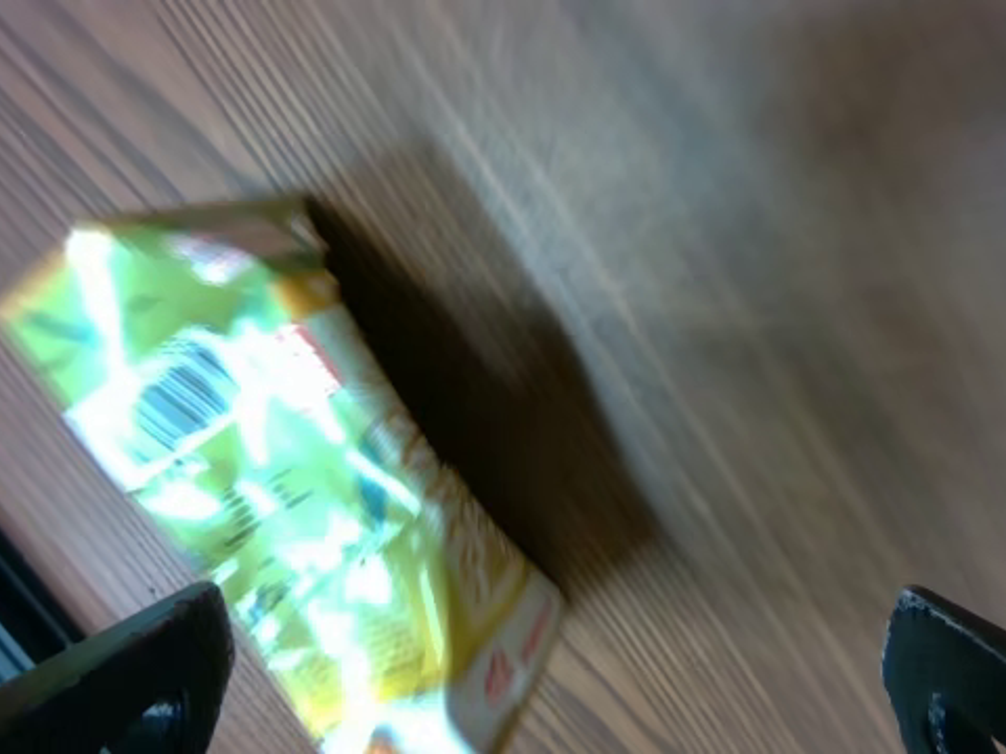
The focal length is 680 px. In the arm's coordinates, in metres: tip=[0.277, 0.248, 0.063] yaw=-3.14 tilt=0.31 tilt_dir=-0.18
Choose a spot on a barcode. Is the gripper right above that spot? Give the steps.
Barcode: at (185, 398)
Where the gripper would land: (642, 428)
Gap right in the picture ≈ -0.081 m
Gap up in the picture ≈ 0.015 m
Picture right, in the arm's axes = (cos(yaw), sin(yaw)) = (cos(-3.14), sin(-3.14)) = (-1.000, -0.002)
Picture up, in the arm's axes = (-sin(yaw), cos(yaw)) = (0.002, -1.000)
Move = gap right × picture right + gap up × picture up = -0.081 × (-1.000, -0.002) + 0.015 × (0.002, -1.000) = (0.081, -0.015) m
New position = tip + move = (0.277, 0.248) + (0.081, -0.015) = (0.358, 0.233) m
Length of the move = √(0.081² + (-0.015)²) = 0.082 m
Lined up (within 0.02 m)? 0.082 ≥ 0.02, so no
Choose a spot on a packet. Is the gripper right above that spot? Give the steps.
Packet: at (179, 327)
Where the gripper would land: (642, 428)
Gap right in the picture ≈ -0.079 m
Gap up in the picture ≈ 0.029 m
Picture right, in the arm's axes = (cos(yaw), sin(yaw)) = (cos(-3.14), sin(-3.14)) = (-1.000, -0.002)
Picture up, in the arm's axes = (-sin(yaw), cos(yaw)) = (0.002, -1.000)
Move = gap right × picture right + gap up × picture up = -0.079 × (-1.000, -0.002) + 0.029 × (0.002, -1.000) = (0.079, -0.029) m
New position = tip + move = (0.277, 0.248) + (0.079, -0.029) = (0.356, 0.219) m
Length of the move = √(0.079² + (-0.029)²) = 0.084 m
Lined up (within 0.02 m)? 0.084 ≥ 0.02, so no
